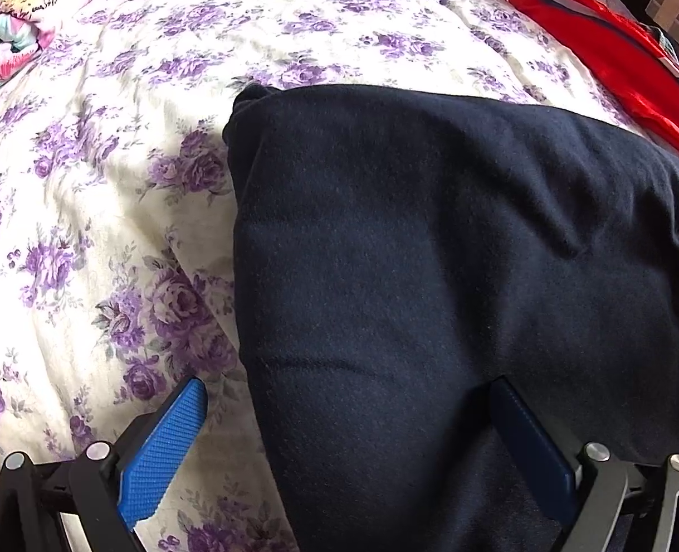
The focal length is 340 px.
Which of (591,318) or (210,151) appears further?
(210,151)

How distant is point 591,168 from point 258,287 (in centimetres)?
12.7

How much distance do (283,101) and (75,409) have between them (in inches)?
6.04

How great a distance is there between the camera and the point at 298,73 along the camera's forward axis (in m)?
0.189

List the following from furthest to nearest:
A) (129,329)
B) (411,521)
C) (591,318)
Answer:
1. (129,329)
2. (591,318)
3. (411,521)

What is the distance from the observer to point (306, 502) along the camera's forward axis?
0.078m

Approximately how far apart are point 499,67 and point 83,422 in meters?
0.350

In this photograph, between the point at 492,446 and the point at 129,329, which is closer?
the point at 492,446

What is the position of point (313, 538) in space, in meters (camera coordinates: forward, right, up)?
(0.075, -0.008, -0.073)

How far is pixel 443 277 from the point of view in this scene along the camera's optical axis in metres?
0.099

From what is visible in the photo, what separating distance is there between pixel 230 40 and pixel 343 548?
0.970ft

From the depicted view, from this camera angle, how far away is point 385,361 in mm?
90

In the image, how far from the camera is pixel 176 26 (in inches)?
8.53

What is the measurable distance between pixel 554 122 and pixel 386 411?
0.396 feet

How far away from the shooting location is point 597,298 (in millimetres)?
99

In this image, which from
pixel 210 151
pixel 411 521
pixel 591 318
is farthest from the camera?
pixel 210 151

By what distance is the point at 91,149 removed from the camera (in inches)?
6.19

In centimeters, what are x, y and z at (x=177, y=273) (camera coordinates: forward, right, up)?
(13.5, -6.9, 0.1)

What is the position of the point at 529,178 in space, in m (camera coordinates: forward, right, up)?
(0.098, 0.063, 0.033)

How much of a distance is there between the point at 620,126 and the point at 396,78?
8.85 inches

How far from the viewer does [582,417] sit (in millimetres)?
87

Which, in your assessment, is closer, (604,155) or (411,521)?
(411,521)

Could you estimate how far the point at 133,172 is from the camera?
15.2cm
